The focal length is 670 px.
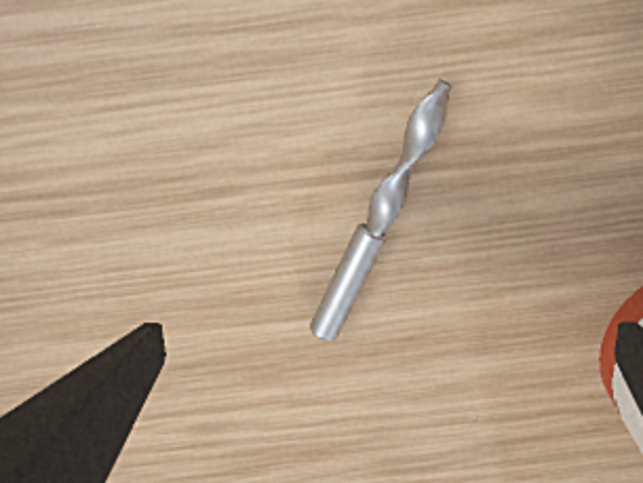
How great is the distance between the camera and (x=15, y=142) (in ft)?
0.720

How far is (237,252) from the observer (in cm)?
22.7

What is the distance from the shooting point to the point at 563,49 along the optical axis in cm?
19.7

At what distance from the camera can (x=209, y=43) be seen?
205mm

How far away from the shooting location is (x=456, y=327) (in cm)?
23.1

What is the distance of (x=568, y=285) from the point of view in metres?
0.222

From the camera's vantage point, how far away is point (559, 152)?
0.207m

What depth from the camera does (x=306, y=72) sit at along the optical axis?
20.5cm

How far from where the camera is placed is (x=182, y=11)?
20.2cm
